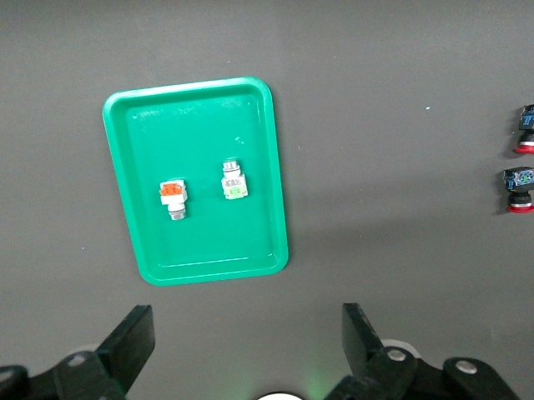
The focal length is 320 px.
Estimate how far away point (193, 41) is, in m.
0.497
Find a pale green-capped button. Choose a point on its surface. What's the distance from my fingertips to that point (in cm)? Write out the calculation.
Where the fingertips would meet: pixel (249, 325), depth ~ 16.4 cm
Pale green-capped button: pixel (234, 179), depth ~ 52.4 cm
Forward = object depth - fingertip depth = 52.4 - 16.4 = 36.0 cm
Right of the fingertips ~ -4.6 cm
Down from the fingertips ~ -10.1 cm
Distance = sqrt(forward**2 + right**2 + down**2) = sqrt(36.0**2 + (-4.6)**2 + (-10.1)**2) = 37.7 cm
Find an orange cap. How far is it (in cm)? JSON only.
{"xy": [173, 197], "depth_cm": 53.1}
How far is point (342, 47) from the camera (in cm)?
50.3
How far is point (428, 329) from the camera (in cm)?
64.1
